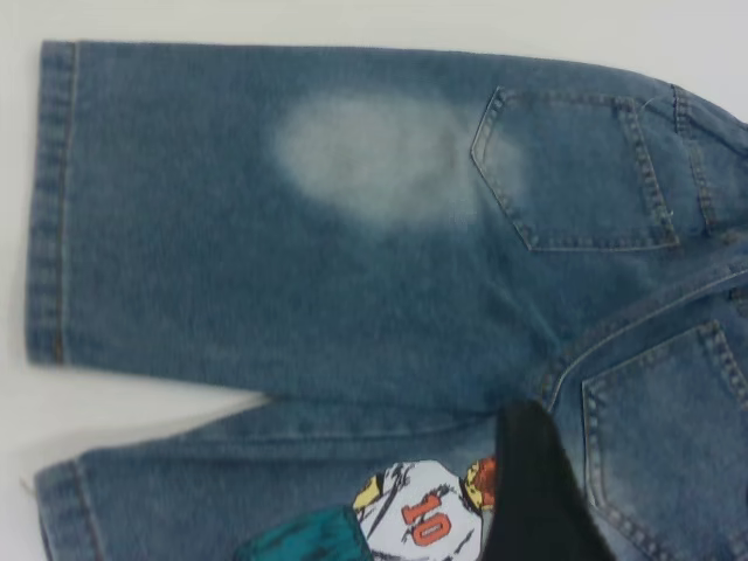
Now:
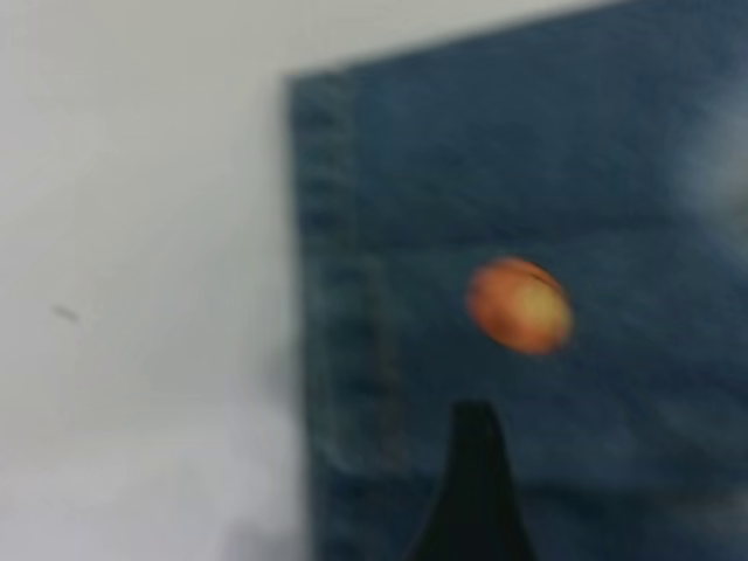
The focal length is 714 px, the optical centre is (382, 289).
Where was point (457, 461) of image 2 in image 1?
on the gripper
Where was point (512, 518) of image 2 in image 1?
on the gripper
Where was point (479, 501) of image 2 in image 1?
on the gripper
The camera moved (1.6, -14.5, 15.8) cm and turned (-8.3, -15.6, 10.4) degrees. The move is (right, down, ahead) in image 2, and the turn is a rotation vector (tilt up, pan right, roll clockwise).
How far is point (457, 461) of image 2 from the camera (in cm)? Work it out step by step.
In image 1: it moves with the camera, so can't triangulate
Depth by eye ≈ 10.6 cm
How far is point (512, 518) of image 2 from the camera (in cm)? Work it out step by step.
In image 1: it moves with the camera, so can't triangulate
Depth by eye ≈ 9.0 cm
